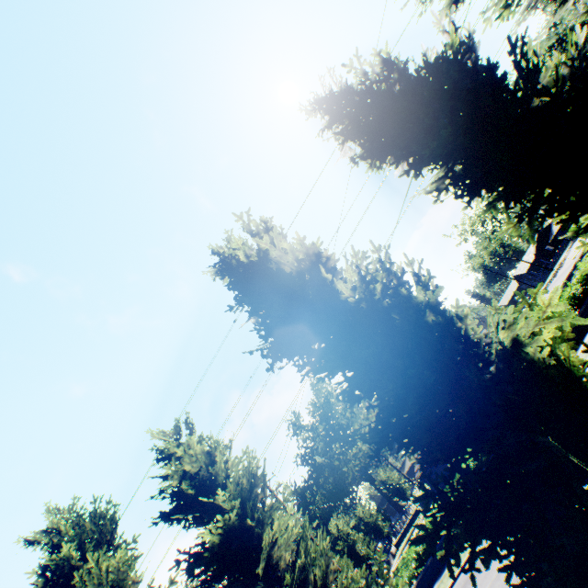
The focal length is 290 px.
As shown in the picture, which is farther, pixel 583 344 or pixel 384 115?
pixel 384 115

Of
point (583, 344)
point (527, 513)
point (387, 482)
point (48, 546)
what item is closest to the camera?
point (527, 513)

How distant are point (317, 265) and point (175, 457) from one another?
674cm

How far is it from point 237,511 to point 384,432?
409 centimetres

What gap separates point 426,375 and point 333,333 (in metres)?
2.37

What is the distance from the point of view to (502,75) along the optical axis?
580 centimetres

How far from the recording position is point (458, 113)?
6.64 m

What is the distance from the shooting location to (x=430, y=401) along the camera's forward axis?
5.23 m

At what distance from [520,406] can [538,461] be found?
1.18 meters

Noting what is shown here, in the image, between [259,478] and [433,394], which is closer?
[433,394]

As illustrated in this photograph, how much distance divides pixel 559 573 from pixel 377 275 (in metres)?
4.56

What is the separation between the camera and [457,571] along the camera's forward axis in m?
15.3

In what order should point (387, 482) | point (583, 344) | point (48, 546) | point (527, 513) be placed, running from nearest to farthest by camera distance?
point (527, 513), point (583, 344), point (48, 546), point (387, 482)

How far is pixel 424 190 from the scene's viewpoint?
7570mm

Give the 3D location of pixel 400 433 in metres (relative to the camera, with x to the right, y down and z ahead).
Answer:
(1.97, 2.59, 5.47)

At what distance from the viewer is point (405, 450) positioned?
557cm

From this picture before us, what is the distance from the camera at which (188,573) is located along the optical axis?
6.22 meters

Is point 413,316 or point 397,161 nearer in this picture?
point 413,316

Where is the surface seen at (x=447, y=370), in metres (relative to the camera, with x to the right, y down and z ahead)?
(2.89, 1.44, 5.52)

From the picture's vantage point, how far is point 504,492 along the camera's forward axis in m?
4.31

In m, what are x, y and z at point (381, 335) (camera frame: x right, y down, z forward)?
(1.82, 0.87, 6.09)

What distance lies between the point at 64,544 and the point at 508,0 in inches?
808

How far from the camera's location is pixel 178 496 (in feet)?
24.4
